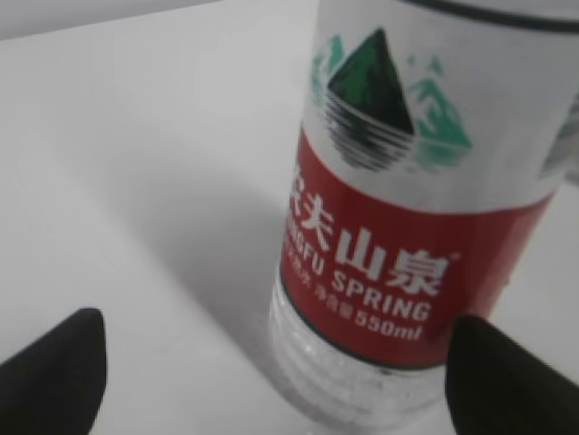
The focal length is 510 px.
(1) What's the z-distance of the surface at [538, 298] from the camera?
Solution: 0.209 meters.
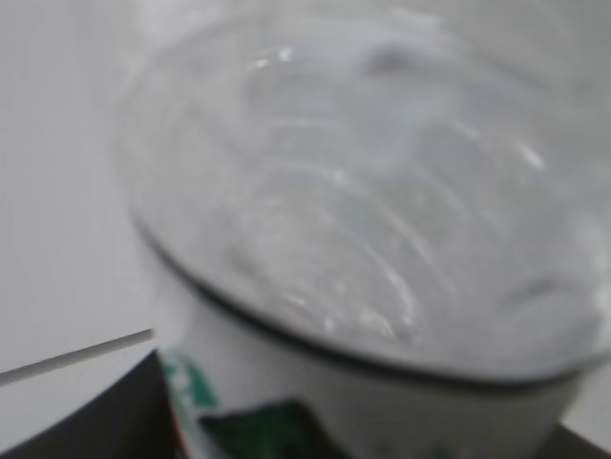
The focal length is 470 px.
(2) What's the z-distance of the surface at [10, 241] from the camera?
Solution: 0.273 meters.
